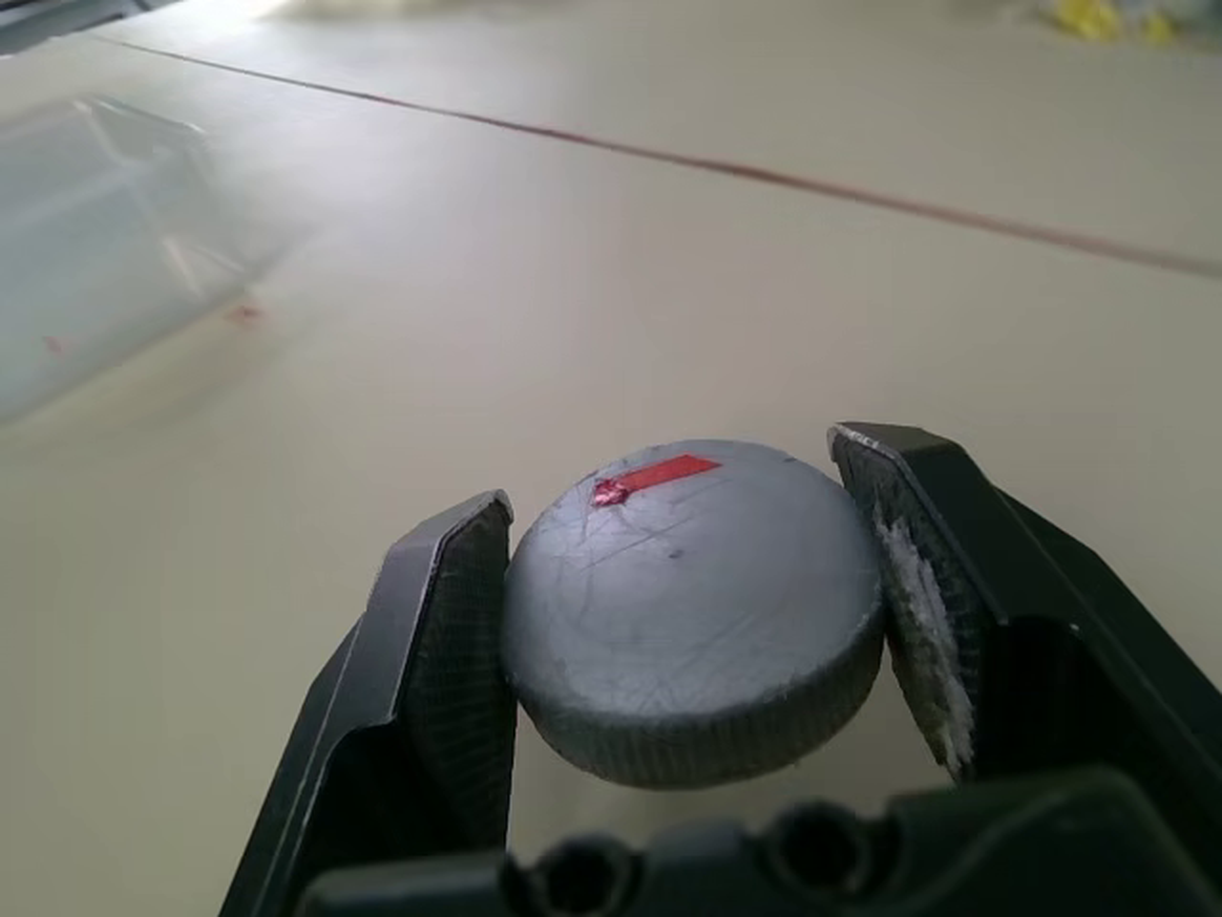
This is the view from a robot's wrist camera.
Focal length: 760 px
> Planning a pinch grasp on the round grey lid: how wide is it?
Around 4.0cm.
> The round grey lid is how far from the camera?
Around 7.7cm.
